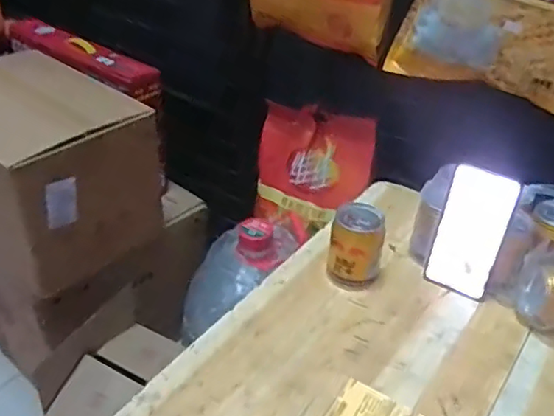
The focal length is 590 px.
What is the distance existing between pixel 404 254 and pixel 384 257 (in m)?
0.029

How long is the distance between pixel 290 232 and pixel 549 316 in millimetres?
505

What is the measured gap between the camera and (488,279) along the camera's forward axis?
72.3 cm

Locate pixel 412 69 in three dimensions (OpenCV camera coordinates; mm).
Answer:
(194, -197, 839)

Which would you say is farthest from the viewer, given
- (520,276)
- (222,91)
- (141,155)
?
(222,91)

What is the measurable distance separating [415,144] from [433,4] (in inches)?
9.95

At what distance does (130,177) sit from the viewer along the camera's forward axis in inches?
40.01

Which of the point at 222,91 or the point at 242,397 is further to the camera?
the point at 222,91

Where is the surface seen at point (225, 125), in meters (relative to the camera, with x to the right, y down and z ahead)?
(-0.103, -0.163, 1.167)

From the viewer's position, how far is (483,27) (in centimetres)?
74.0

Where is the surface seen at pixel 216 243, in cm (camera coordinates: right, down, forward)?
(-11.3, 6.5, 108.8)

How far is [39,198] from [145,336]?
34.7 centimetres

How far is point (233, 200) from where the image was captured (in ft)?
4.093

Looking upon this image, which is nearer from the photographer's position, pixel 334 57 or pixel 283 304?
pixel 283 304

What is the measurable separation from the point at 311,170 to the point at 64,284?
0.471m

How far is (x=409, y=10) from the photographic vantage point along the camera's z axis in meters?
0.815

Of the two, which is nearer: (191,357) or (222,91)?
(191,357)

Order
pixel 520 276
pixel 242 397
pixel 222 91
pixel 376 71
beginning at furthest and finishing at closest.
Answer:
pixel 222 91, pixel 376 71, pixel 520 276, pixel 242 397

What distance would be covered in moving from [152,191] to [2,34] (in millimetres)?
515

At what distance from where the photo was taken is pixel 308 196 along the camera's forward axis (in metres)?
1.067

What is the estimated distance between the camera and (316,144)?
3.389 feet

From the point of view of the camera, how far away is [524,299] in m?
0.681

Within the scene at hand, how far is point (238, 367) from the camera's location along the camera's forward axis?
0.621 m
